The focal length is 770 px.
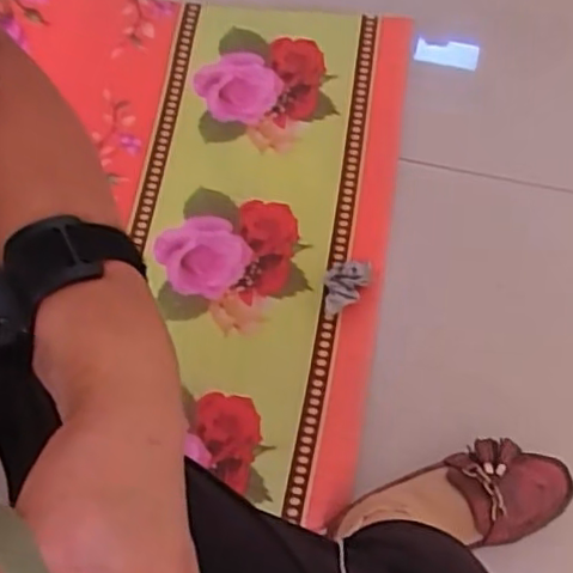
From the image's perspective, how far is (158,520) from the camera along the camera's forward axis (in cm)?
26.5

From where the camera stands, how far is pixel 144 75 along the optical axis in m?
0.97

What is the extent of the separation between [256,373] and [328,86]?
1.227 feet

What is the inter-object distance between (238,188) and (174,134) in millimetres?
108

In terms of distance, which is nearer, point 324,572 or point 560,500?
point 324,572

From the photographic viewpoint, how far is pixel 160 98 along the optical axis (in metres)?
0.96

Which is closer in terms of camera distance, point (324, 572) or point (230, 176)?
point (324, 572)

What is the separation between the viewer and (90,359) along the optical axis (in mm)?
309

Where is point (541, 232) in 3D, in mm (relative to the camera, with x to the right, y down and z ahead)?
(294, -62, 869)

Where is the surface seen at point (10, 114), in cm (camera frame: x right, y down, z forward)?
(-12.4, -7.7, 37.3)

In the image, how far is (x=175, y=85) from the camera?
964 mm

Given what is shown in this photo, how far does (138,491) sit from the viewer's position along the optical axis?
26.8cm

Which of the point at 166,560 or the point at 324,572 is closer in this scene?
the point at 166,560

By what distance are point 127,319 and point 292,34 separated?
766 mm

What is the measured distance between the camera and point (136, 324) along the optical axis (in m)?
0.32

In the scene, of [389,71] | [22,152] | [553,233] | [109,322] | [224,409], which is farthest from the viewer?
[389,71]

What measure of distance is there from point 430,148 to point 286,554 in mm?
673

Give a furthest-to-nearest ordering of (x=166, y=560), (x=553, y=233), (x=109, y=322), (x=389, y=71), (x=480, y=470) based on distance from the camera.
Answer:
(x=389, y=71), (x=553, y=233), (x=480, y=470), (x=109, y=322), (x=166, y=560)

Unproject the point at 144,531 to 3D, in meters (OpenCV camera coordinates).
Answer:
(-0.048, 0.084, 0.262)

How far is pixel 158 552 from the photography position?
26.0 centimetres

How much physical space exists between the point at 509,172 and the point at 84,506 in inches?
29.94

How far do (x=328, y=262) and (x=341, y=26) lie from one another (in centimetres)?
33.0

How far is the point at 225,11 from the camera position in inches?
40.03
